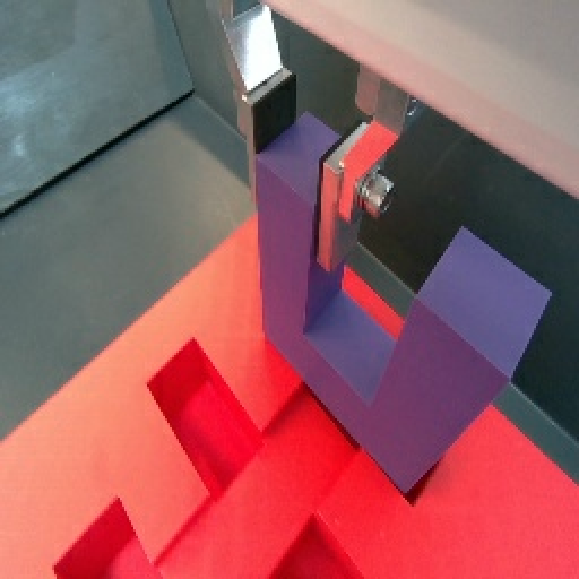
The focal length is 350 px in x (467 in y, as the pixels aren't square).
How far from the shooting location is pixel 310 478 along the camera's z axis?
184mm

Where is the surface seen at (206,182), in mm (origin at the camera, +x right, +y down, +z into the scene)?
(-76, -81, 353)

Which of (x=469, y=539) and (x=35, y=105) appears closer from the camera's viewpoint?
(x=469, y=539)

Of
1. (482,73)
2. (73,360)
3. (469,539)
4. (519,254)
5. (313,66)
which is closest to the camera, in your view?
(482,73)

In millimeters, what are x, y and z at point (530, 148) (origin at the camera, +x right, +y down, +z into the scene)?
(43, -18, 61)

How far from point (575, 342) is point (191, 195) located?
31.5 centimetres

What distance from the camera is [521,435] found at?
0.595 feet

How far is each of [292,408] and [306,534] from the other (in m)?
0.054

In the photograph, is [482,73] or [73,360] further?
[73,360]

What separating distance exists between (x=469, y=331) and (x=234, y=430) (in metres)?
0.168

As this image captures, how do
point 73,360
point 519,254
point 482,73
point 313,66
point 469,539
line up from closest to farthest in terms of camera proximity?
point 482,73, point 469,539, point 519,254, point 73,360, point 313,66

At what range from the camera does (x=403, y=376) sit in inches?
5.18

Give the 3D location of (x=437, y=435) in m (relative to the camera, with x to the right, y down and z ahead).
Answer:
(0.058, 0.041, 0.132)

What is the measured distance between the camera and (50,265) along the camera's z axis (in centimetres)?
31.0

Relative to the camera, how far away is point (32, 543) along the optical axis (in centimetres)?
16.5

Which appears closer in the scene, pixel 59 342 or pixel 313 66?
pixel 59 342

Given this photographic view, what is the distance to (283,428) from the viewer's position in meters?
0.196

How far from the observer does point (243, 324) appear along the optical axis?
217 mm

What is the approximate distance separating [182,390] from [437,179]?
0.678ft

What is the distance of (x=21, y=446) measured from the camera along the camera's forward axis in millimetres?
185

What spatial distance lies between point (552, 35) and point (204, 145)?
14.21 inches

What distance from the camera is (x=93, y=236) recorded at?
324 mm

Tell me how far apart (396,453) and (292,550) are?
72mm
